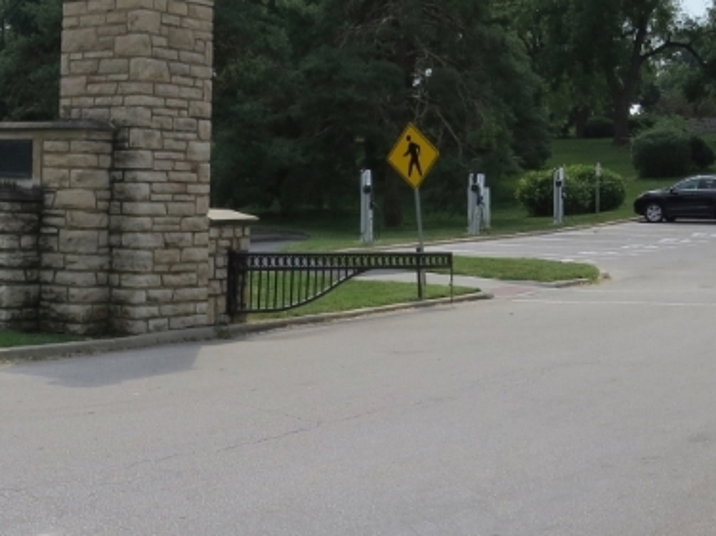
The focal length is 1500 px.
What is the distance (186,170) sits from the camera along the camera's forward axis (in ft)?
51.4

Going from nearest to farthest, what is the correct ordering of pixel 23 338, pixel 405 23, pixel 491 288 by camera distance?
1. pixel 23 338
2. pixel 491 288
3. pixel 405 23

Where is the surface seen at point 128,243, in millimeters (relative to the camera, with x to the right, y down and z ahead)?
(-2297, -260, 15423)

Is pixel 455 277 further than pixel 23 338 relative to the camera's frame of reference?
Yes

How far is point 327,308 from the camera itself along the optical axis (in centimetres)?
1895

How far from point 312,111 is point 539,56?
3458 centimetres

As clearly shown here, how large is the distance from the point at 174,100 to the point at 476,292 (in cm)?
799

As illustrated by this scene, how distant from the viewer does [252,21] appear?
4782 cm

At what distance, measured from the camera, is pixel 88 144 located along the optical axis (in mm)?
15268

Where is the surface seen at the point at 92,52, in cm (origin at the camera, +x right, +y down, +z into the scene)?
(-271, -222, 1558)

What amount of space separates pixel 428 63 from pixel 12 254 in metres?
31.7

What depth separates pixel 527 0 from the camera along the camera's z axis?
76121 millimetres

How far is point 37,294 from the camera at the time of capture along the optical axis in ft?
51.5

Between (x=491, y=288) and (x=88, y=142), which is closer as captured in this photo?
(x=88, y=142)

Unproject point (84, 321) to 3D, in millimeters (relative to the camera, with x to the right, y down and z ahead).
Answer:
(-2720, 524, 15419)

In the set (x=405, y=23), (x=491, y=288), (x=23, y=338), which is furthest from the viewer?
(x=405, y=23)

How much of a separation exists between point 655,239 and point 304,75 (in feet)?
45.3

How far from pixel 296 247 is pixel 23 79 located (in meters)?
17.5

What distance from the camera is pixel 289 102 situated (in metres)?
47.2

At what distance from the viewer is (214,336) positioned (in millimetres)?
16271

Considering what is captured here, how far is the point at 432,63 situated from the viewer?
46013 mm

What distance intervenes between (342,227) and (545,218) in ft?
22.1

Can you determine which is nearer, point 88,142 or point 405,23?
point 88,142
